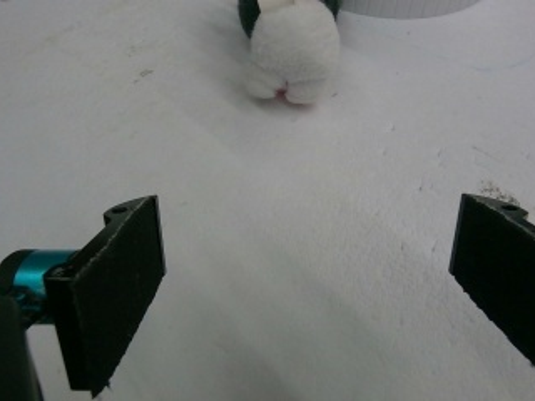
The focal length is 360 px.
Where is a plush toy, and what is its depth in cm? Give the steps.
Location: (291, 45)
Endpoints: (249, 52), (338, 52)
Apparent span = 338 - 249 = 89 px
Actual span ≈ 4.6 cm
Distance from the camera = focal length · actual span / apparent span = 360 · 4.6 / 89 = 18.6 cm
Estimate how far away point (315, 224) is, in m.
0.169
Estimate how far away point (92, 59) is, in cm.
25.6
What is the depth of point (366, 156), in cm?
19.2
